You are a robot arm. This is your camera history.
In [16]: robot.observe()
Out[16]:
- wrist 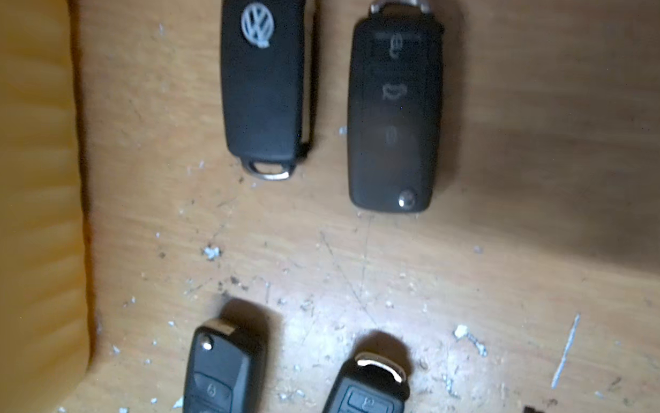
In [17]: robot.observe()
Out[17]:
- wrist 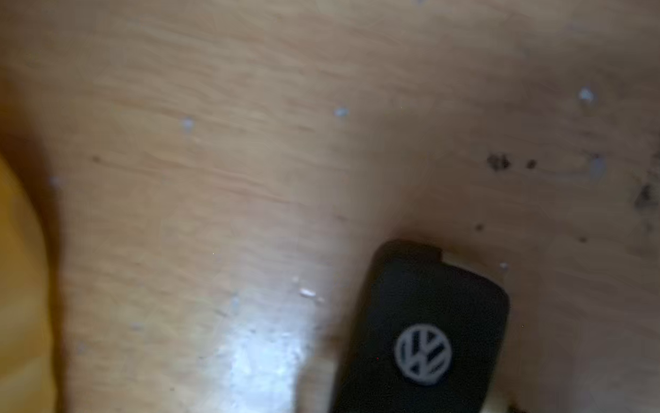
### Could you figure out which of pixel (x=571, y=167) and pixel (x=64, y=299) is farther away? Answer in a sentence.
Pixel (x=64, y=299) is farther.

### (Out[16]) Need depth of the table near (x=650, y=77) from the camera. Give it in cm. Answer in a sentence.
I'd say 10.6cm.

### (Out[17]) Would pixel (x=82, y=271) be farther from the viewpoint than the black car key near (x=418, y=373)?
Yes

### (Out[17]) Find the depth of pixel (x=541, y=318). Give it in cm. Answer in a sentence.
It's 8.0cm away.

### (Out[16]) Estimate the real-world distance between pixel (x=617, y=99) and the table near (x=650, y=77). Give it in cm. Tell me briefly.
Roughly 1.1cm in a straight line.

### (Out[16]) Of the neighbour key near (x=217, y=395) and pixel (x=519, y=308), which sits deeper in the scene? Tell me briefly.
Probably the neighbour key near (x=217, y=395).

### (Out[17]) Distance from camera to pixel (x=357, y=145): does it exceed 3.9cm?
Yes

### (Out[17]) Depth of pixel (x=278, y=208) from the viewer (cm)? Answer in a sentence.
The camera is 9.1cm from pixel (x=278, y=208).

